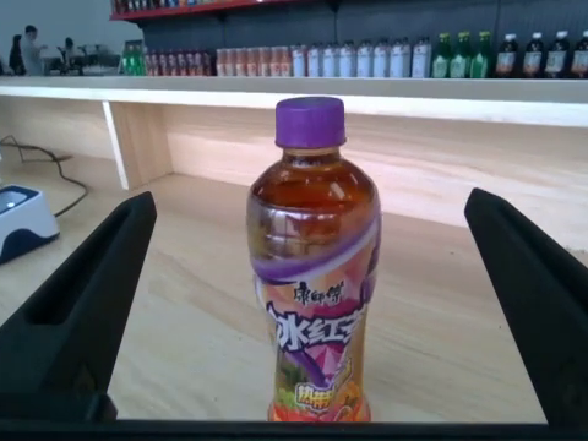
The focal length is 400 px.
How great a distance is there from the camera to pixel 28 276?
0.458 meters

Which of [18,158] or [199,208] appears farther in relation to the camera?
[18,158]

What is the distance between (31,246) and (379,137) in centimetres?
47.8

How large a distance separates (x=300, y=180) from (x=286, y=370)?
0.337 feet

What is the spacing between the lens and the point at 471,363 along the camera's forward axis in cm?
31.6

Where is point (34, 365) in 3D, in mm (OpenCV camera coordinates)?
(-44, 24, 65)

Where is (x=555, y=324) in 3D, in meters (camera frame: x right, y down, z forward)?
(0.055, 0.022, 0.084)

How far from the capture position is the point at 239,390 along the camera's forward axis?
0.301 m

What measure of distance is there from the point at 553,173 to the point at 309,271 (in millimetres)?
393

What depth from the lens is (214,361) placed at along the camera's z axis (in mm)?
327

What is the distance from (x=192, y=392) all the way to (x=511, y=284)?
0.870 feet

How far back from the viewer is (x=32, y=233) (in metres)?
0.508

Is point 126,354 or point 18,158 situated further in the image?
point 18,158

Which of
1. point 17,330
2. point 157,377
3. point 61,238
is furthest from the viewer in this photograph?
point 61,238

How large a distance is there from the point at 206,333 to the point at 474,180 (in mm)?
357

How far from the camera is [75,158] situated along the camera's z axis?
88.3cm

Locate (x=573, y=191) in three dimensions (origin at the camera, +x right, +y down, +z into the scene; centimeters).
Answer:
(30.2, -3.1, 43.3)

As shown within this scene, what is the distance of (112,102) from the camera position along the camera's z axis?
2.064 ft

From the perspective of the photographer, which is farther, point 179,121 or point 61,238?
point 179,121

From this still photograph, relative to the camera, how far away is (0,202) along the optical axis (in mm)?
511

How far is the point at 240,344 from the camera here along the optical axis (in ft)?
1.127

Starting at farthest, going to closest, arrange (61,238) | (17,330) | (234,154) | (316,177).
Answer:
(234,154)
(61,238)
(316,177)
(17,330)

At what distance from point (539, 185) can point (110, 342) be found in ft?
1.591
